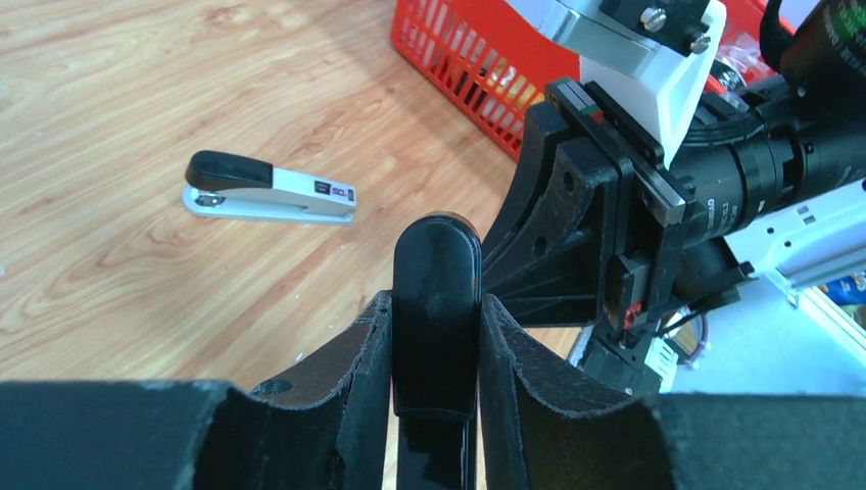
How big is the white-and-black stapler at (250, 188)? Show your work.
Actual span ≈ 14.4 cm
Edge pixels: (187, 181), (357, 202)
Apparent span = √((357 − 187)² + (202 − 181)²) = 171 px
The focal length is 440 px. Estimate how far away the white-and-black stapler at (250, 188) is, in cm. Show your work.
Depth = focal length × actual span / apparent span = 440 × 14.4 / 171 = 37.1 cm
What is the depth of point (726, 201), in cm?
17.0
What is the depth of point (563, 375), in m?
0.082
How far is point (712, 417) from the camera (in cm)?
3.3
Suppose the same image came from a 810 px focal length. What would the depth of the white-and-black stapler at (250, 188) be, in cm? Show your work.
Depth = focal length × actual span / apparent span = 810 × 14.4 / 171 = 68.2 cm
